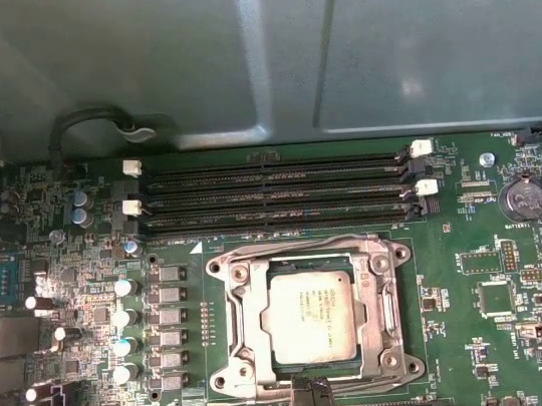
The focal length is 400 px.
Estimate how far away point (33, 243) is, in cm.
20.5
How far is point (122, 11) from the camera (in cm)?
12.1
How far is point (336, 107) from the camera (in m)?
0.183
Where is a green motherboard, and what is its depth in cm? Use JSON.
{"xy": [490, 344], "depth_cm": 19.3}
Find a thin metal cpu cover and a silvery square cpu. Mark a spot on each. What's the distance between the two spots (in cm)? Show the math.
Thin metal cpu cover: at (384, 314), depth ≈ 19.1 cm
Silvery square cpu: at (311, 316), depth ≈ 18.9 cm
Offset across the image ≈ 3.5 cm
Depth offset = 19.1 - 18.9 = 0.2 cm
Total distance = sqrt(offset across the image^2 + depth offset^2) = sqrt(3.5^2 + 0.2^2) = 3.5 cm
